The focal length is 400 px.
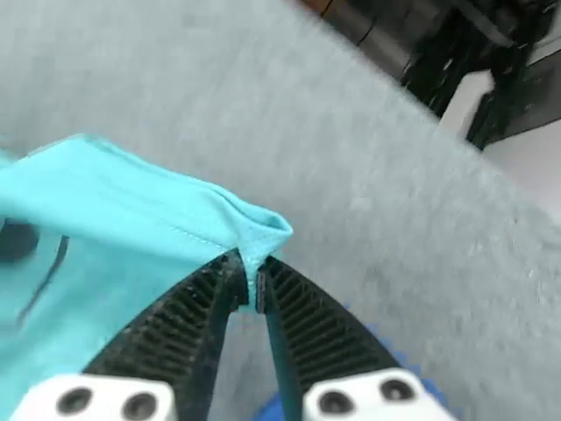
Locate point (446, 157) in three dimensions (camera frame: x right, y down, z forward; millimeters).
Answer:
(144, -40, 335)

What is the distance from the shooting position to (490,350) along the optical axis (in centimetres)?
32.3

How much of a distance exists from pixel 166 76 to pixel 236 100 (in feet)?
0.170

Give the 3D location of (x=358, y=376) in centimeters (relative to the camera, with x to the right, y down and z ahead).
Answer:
(1.7, 3.4, 8.0)

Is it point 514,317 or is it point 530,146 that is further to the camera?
point 530,146

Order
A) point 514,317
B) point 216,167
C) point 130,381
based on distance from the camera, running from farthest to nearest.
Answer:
1. point 514,317
2. point 216,167
3. point 130,381

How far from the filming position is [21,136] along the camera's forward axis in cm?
25.7

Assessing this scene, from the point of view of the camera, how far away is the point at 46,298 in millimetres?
216

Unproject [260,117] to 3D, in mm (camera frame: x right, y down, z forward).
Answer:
(-11, -65, 298)

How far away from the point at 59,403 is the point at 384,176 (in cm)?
28.2

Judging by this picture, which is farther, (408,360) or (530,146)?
(530,146)

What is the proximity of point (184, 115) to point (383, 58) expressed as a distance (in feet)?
3.772

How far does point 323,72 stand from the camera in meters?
0.319

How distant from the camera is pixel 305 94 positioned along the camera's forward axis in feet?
1.021

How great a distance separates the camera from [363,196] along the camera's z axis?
31.0 centimetres

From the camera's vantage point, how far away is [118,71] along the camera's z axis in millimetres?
278

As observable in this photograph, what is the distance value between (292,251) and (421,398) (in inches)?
8.50

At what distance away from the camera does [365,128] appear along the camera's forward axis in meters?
0.321

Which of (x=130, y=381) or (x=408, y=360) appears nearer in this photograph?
(x=130, y=381)

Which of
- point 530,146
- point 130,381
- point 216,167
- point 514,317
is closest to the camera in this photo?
point 130,381

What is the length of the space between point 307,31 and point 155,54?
12.1cm

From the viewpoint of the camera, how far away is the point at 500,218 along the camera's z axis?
342 millimetres

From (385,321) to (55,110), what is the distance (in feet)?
0.907
